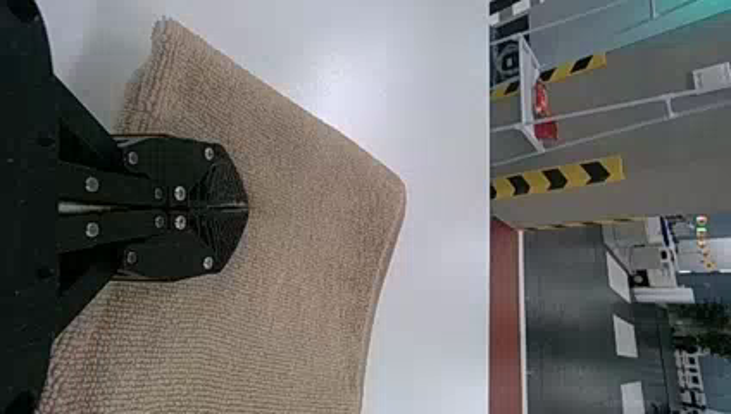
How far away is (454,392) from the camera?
1.157 feet

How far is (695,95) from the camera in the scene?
64.18 inches

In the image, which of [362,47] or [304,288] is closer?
[304,288]

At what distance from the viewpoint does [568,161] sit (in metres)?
1.922

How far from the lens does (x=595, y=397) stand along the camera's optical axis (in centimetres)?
396.6

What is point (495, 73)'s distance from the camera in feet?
8.064

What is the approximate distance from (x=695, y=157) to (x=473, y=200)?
172.6 centimetres

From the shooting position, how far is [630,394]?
206.38 inches

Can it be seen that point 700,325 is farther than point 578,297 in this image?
Yes

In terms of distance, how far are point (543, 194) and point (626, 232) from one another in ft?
15.834

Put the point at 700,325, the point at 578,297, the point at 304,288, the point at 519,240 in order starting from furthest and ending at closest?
the point at 700,325
the point at 578,297
the point at 519,240
the point at 304,288

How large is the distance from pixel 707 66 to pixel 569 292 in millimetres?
2694

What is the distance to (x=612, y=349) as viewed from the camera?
4999mm

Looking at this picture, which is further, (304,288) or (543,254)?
(543,254)

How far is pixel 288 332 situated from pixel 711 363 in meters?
15.014

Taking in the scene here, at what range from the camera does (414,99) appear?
37.6cm

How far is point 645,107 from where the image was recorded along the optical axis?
1.765 m

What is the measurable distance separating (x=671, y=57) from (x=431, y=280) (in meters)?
2.106

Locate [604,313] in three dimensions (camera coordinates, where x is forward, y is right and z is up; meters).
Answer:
(4.934, 3.100, -1.432)

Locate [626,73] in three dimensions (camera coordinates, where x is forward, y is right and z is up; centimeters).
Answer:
(186.6, 128.6, 66.5)

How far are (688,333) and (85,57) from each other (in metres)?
14.992

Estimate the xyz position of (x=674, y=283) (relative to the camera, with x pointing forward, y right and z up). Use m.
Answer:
(7.442, 6.101, -1.574)

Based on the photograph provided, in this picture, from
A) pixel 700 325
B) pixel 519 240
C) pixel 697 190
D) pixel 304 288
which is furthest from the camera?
pixel 700 325
